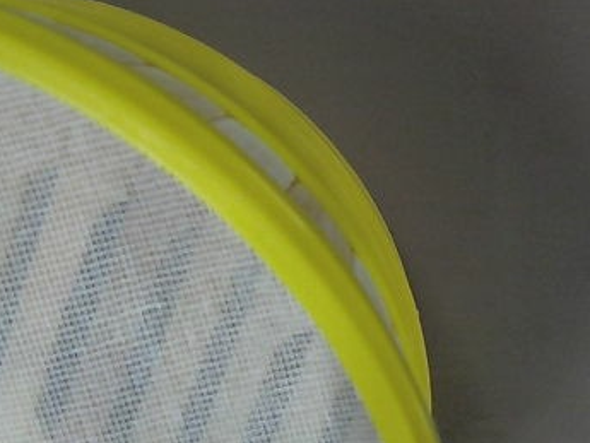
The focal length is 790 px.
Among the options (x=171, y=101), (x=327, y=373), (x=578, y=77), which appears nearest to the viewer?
(x=171, y=101)

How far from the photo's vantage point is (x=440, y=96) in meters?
0.25

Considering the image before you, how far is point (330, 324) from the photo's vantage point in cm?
12.1

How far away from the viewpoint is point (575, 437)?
0.26 meters

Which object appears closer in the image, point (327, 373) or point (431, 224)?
point (327, 373)

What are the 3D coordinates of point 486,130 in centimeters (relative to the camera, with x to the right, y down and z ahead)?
(6.0, -2.9, 24.9)

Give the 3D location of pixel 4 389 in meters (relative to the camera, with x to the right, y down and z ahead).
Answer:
(-0.061, 0.035, 0.171)

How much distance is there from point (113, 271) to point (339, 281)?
0.06 m

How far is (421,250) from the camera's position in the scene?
0.25m

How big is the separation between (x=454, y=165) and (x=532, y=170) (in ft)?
0.08

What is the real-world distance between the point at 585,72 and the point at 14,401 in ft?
0.61

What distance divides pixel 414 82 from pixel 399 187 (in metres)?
0.03

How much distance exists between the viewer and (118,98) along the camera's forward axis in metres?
0.12

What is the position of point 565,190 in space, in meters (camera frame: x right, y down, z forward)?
(0.086, -0.010, 0.249)

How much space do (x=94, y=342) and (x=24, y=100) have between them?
1.95 inches

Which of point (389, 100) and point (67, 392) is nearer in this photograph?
point (67, 392)

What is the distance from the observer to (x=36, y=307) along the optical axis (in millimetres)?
167

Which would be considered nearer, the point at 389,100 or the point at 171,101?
the point at 171,101

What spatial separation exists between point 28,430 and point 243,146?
86mm

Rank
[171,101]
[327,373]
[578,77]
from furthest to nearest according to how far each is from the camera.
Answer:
1. [578,77]
2. [327,373]
3. [171,101]

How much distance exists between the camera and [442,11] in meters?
0.25

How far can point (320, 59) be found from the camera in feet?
0.83

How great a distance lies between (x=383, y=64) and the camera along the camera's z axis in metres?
0.25
